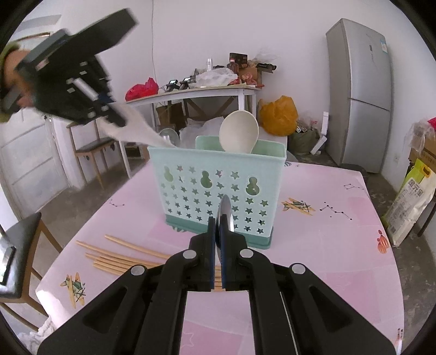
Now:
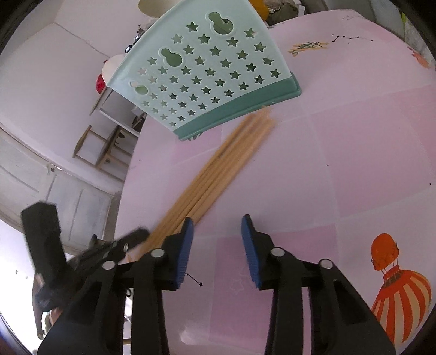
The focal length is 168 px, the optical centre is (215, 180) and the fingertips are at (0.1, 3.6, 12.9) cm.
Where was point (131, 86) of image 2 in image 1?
[163, 168]
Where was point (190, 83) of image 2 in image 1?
[203, 202]
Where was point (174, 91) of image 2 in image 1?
[188, 197]
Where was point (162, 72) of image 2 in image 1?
[191, 181]
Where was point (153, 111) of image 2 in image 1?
[163, 193]
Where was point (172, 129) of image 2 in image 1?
[166, 212]
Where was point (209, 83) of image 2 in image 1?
[215, 210]
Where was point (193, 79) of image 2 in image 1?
[207, 201]
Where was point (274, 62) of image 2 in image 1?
[264, 225]
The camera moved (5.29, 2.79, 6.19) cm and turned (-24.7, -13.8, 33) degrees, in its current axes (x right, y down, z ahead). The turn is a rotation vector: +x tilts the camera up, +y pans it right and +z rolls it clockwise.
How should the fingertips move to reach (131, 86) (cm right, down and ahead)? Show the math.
Match in image 1: (163, 168)
Lens distortion: too large to triangulate
Depth by eye ≈ 15.6 cm
Right of the camera ≈ -9.9 cm
Down from the camera ≈ -10.9 cm
From the fingertips = (right, down, depth) - fingertips = (-9.9, -10.9, 15.6) - (0.1, 3.6, 12.9) = (-10.0, -14.5, 2.7) cm
Would closing now pinch that exact spot? no
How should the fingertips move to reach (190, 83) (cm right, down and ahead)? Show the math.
Match in image 1: (203, 202)
Lens distortion: large, but it mostly cancels out here
Corrected for the turn = (203, 202) rotated by (24.7, 13.8, -33) degrees = (236, 123)
Disparity in x = 236 - 190 = 46 px
Pixels from centre = 236 - 215 = 21 px
Depth = (focal length × move right - pixels from centre × move ahead) / disparity = (168 × 5.29 - 21 × 6.19) / 46 = (888.72 - 129.99) / 46 = 758.73 / 46 = 16.5 cm
Right of the camera ≈ -2.8 cm
Down from the camera ≈ -10.8 cm
From the fingertips = (right, down, depth) - fingertips = (-2.8, -10.8, 16.5) - (0.1, 3.6, 12.9) = (-2.9, -14.4, 3.6) cm
Would closing now pinch that exact spot? no
